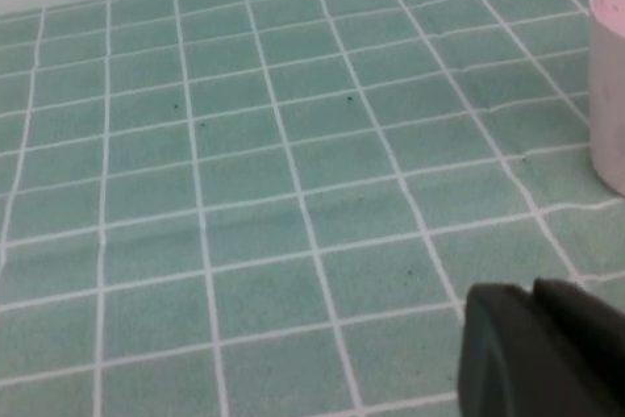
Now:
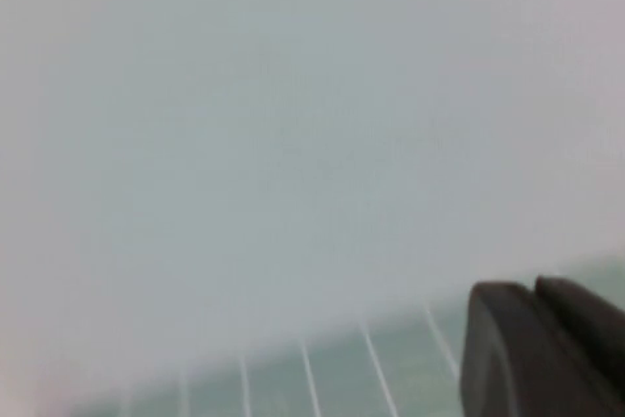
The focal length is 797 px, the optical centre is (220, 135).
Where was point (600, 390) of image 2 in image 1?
on the gripper
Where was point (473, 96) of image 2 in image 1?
out of view
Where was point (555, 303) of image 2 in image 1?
on the gripper
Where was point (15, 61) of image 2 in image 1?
out of view
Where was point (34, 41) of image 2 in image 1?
out of view
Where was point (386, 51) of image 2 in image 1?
out of view
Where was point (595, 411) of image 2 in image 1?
on the gripper
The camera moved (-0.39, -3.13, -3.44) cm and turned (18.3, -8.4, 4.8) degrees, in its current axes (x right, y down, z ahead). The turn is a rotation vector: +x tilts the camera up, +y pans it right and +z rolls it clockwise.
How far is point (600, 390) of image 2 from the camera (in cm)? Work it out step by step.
Same point in image 1: it moves with the camera, so can't triangulate
Estimated depth ≈ 8.7 cm
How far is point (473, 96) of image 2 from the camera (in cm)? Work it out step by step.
Same point in image 1: out of view, so can't triangulate
Estimated depth ≈ 40.1 cm
